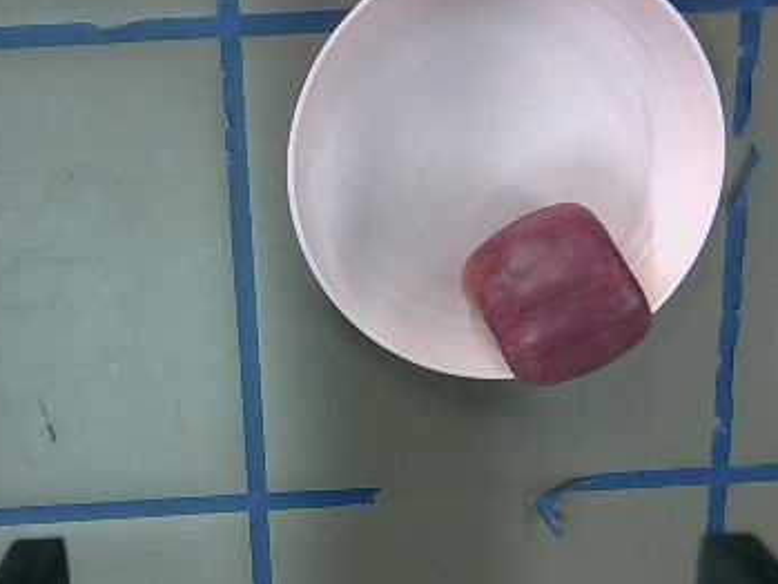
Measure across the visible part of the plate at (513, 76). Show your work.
Physical size: about 19.4 cm
Edges: (301, 242), (705, 58)
Size in the image = sqrt((705 - 301)^2 + (242 - 58)^2) = 444 px
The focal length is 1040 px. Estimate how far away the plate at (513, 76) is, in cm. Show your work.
Distance from the camera = focal length * physical size / size in the image = 1040 * 19.4 / 444 = 45.4 cm
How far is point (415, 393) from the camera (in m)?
0.522
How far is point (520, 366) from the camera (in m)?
0.450
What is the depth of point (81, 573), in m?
0.544
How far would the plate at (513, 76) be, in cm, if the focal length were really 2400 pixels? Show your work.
Distance from the camera = focal length * physical size / size in the image = 2400 * 19.4 / 444 = 104.9 cm
